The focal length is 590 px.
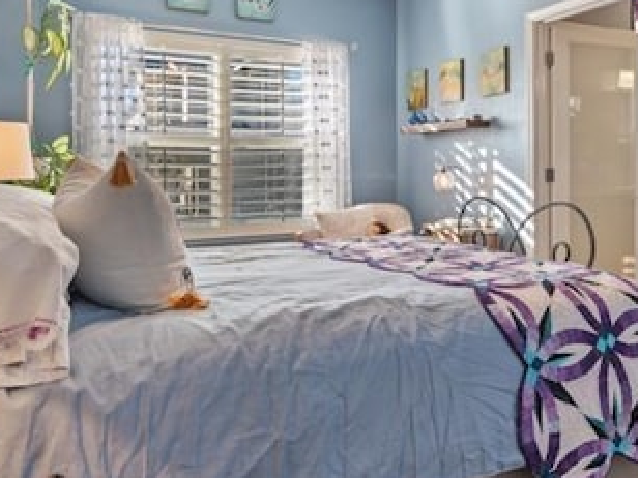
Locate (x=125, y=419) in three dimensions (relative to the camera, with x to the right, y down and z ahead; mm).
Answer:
(-345, 324, 1197)

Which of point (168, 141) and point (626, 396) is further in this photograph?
point (168, 141)

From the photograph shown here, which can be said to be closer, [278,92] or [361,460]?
[361,460]

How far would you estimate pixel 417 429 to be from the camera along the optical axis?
1.40 m

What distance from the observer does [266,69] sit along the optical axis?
15.4 ft

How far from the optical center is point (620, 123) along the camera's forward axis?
13.5ft

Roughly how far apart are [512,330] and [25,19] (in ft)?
12.6

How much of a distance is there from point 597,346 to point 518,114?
8.38 feet

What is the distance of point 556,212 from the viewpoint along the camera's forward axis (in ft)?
12.5

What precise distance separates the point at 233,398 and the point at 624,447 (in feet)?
3.56

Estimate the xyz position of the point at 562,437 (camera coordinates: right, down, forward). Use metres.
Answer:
(0.64, 0.51, 1.53)

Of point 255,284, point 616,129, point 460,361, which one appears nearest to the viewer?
point 460,361

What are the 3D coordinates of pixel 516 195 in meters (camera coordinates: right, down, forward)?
(1.35, -0.30, 3.85)

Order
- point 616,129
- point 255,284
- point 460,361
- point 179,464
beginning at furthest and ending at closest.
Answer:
point 616,129 → point 255,284 → point 460,361 → point 179,464

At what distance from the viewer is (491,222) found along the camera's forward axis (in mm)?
4042

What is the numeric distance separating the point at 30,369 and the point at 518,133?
10.9ft

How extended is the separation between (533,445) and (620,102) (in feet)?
11.4

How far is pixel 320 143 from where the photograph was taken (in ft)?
15.8

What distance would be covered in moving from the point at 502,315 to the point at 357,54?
12.7ft

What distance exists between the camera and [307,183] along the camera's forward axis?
486cm

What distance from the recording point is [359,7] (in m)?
4.92

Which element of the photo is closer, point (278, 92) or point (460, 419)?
point (460, 419)

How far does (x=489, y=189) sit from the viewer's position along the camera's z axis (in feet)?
13.4
